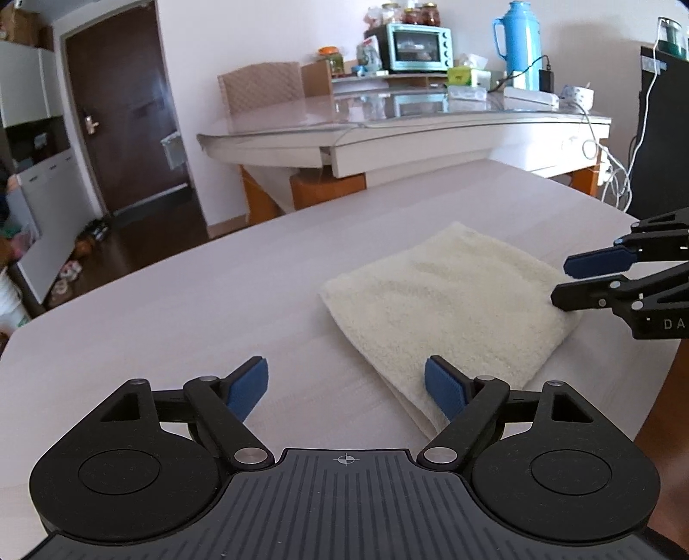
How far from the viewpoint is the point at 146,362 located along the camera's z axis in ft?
0.66

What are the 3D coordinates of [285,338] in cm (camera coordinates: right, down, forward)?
(-3.9, 3.6, 20.8)

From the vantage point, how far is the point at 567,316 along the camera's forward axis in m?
0.17

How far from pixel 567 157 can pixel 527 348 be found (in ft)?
2.30

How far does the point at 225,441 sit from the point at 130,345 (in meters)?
0.21

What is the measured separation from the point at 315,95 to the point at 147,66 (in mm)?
2070

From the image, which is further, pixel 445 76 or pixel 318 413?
pixel 445 76

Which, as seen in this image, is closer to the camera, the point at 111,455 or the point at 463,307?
the point at 111,455

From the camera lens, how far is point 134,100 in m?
2.16

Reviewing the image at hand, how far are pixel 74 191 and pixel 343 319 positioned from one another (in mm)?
3073

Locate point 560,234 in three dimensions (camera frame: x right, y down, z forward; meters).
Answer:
(0.218, -0.050, 0.270)

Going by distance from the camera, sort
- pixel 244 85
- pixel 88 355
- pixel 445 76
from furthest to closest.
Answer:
pixel 445 76 > pixel 244 85 > pixel 88 355

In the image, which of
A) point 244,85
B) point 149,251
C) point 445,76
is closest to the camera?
point 244,85

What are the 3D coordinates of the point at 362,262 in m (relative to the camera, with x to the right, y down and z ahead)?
(0.016, -0.018, 0.272)

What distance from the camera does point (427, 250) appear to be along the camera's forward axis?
241mm

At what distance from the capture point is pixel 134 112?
2.22m

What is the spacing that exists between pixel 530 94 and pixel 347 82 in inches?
44.21

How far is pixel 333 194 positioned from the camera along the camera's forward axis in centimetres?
40.1

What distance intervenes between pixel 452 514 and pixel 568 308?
17.5cm

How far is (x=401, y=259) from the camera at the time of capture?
234mm

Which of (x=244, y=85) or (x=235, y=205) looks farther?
(x=235, y=205)

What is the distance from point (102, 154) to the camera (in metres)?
2.26

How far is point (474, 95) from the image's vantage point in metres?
0.54
